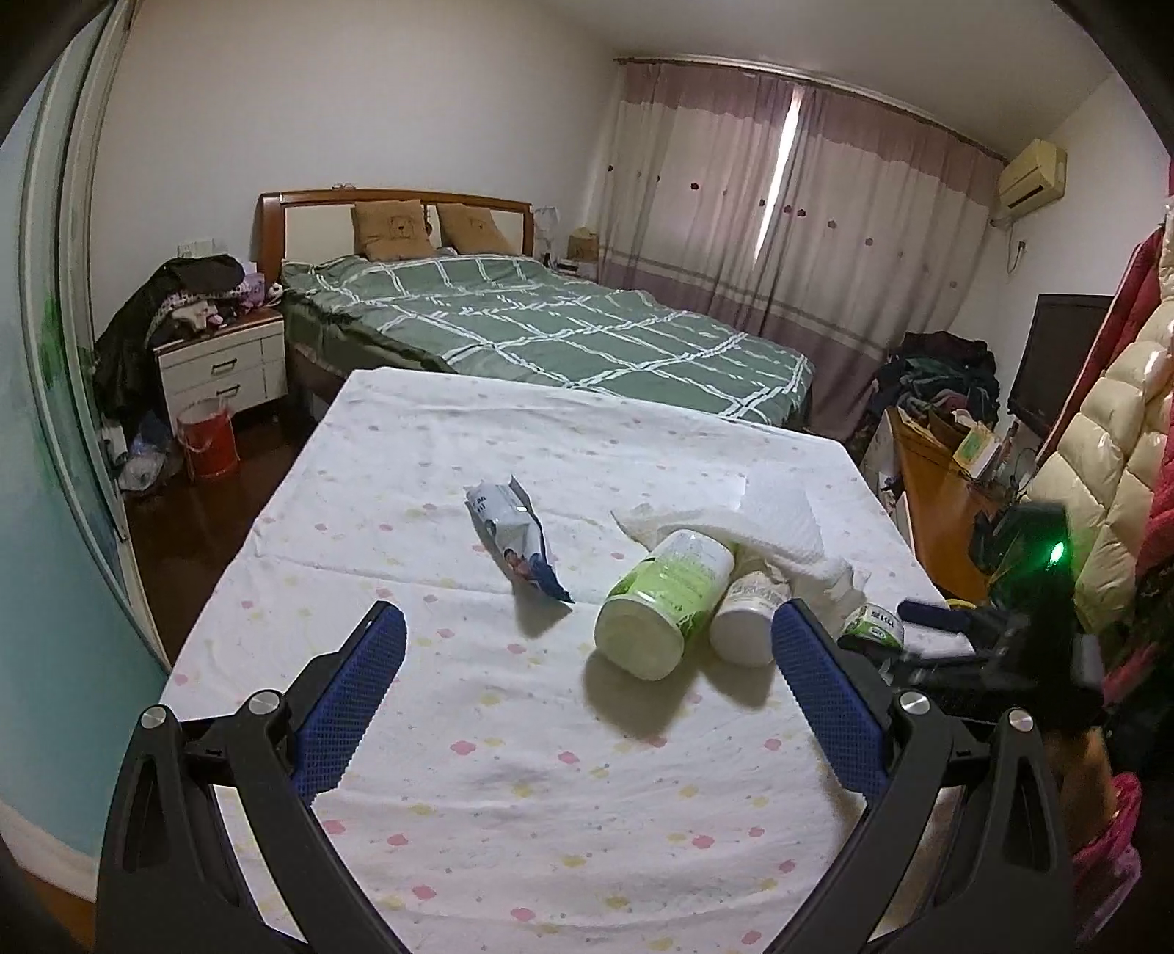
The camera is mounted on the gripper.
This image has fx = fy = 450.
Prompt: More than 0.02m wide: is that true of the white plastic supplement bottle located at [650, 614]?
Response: Yes.

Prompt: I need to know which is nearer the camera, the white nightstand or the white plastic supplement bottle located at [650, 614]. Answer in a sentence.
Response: The white plastic supplement bottle is nearer.

